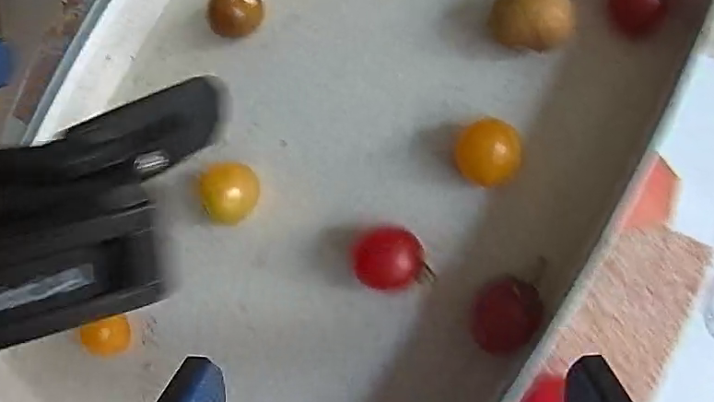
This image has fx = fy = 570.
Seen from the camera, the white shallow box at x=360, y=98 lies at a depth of 19.6 cm.
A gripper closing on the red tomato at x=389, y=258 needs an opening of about 2.3 cm.
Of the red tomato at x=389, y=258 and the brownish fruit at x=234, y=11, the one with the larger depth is the brownish fruit.
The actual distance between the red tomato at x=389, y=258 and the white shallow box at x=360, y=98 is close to 6.1 cm.
